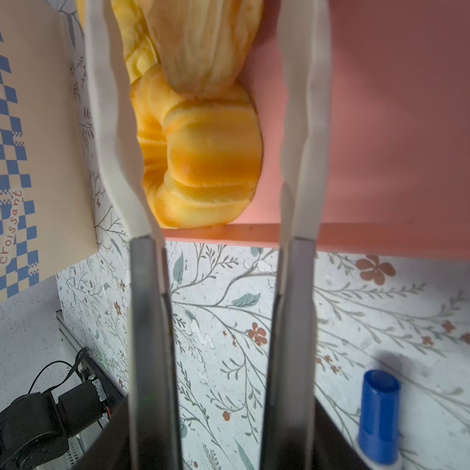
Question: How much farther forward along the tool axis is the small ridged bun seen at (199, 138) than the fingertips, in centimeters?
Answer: 6.4 centimeters ahead.

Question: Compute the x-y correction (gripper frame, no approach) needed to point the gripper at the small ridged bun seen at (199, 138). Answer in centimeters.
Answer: It's 0.9 centimeters left and 6.8 centimeters up in the gripper's frame.

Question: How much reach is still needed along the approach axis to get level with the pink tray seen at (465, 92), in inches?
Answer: Something like 1.3 inches.

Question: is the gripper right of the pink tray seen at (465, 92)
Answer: nope

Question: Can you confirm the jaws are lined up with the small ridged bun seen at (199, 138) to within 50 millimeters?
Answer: nope

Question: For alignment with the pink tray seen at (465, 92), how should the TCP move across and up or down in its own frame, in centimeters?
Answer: In the tool frame, pointing the fingers straight at the pink tray seen at (465, 92) calls for a shift of 8.0 centimeters right and 8.6 centimeters up.

